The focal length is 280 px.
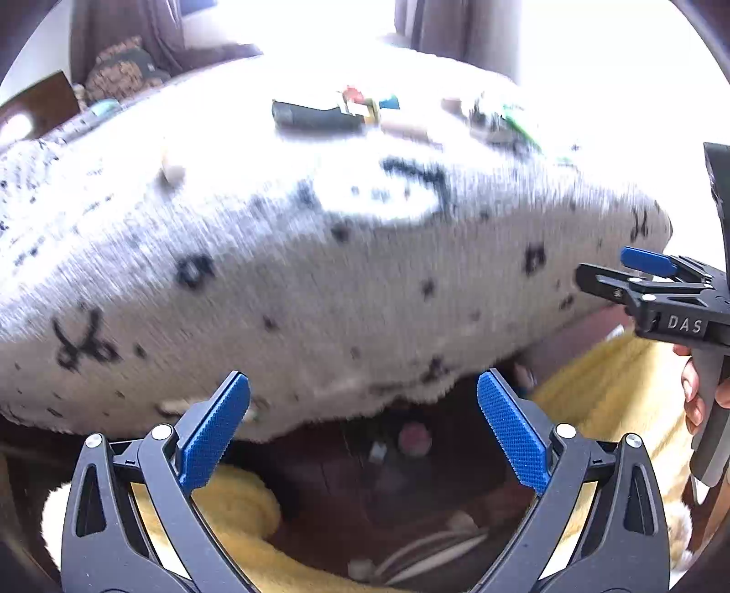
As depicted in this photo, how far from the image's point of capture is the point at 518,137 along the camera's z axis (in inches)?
10.21

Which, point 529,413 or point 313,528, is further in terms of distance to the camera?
point 313,528

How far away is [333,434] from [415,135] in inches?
19.58

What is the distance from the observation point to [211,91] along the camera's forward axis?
0.461 m

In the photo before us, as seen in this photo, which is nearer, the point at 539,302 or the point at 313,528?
the point at 539,302

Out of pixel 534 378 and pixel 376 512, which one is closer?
pixel 376 512

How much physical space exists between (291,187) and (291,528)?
0.524 m

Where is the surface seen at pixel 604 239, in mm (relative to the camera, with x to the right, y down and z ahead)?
(245, -56, 208)

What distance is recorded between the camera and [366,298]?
0.545 feet

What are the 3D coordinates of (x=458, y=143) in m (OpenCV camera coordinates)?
(0.085, -0.138, 0.223)

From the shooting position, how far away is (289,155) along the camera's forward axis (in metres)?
0.199

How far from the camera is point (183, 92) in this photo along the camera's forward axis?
0.526 metres

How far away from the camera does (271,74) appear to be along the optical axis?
0.496 m

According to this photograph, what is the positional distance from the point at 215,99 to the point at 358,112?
370mm

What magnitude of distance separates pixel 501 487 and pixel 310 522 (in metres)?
0.359

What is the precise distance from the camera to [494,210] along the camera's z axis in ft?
0.581

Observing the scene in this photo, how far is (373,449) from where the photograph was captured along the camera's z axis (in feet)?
1.513

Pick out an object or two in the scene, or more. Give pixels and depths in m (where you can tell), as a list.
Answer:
- dark wrapper (313,116): 0.231 m
- yellow fluffy rug (612,388)
